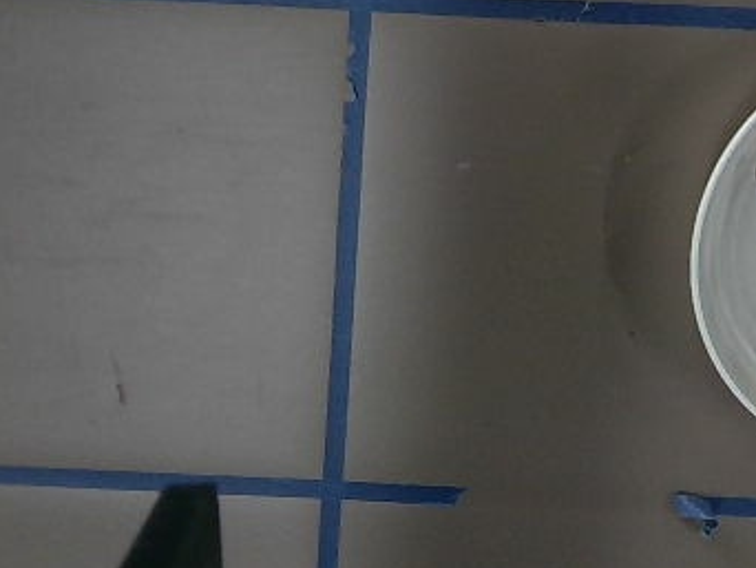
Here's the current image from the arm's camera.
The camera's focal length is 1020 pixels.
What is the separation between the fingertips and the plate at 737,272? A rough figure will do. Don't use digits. Thirteen inches
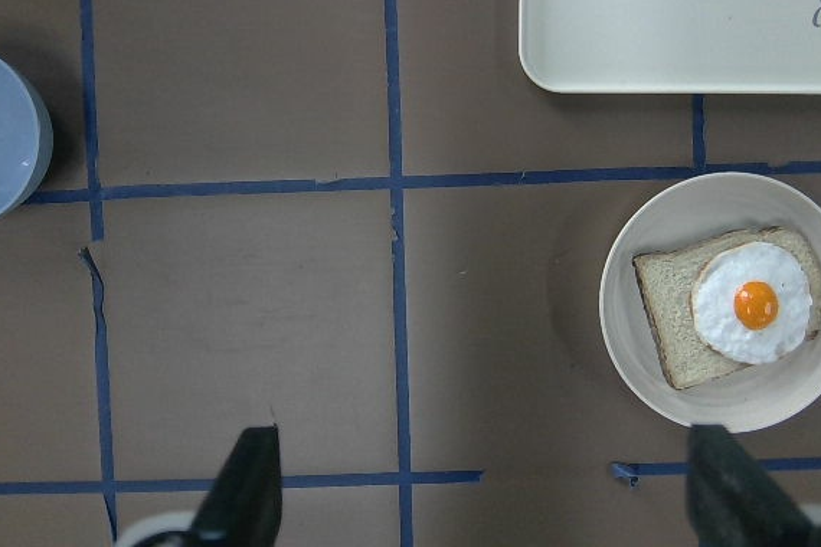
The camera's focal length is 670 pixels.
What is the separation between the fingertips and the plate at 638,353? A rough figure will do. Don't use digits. Sixteen inches
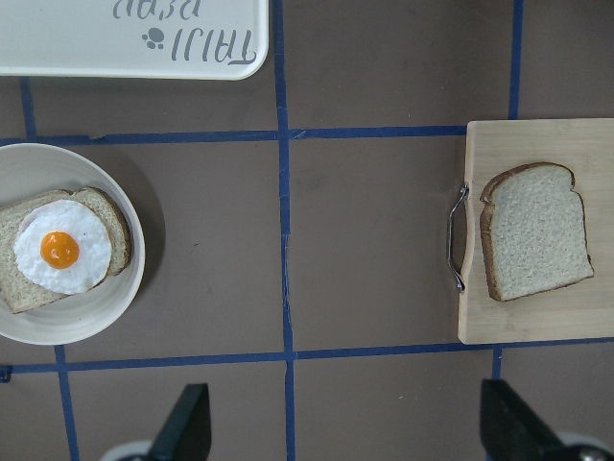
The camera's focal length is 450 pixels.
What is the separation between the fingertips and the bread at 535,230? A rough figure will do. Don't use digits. Fifteen inches
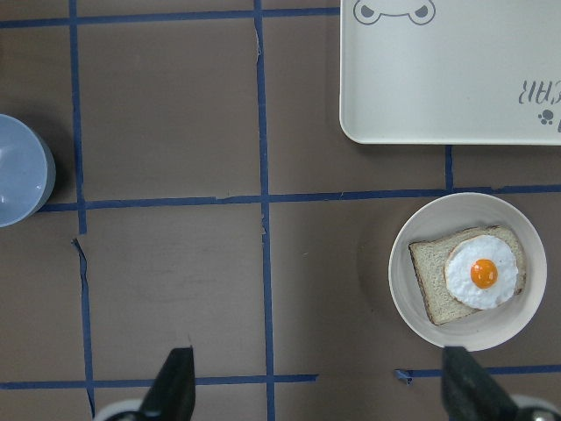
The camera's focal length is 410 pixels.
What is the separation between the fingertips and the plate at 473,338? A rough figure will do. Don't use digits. Seventeen inches
